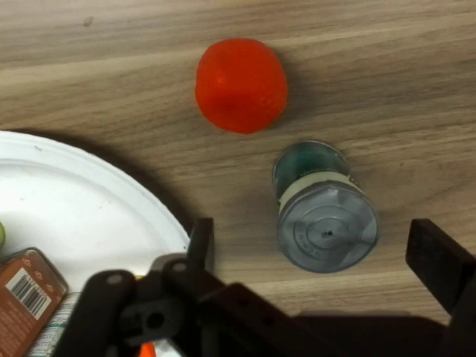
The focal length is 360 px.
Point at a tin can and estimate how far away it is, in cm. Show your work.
Position in the image: (328, 220)
Opposite edges: (279, 210), (369, 202)
Apparent size = √((369 - 279)² + (210 - 202)²) = 90 px
Physical size ≈ 3.8 cm
Depth = focal length · physical size / apparent size = 360 · 3.8 / 90 = 15.2 cm
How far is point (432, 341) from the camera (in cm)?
8.6
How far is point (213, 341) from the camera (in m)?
0.096
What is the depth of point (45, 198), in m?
0.232
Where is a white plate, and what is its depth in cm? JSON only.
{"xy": [75, 210], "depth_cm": 23.5}
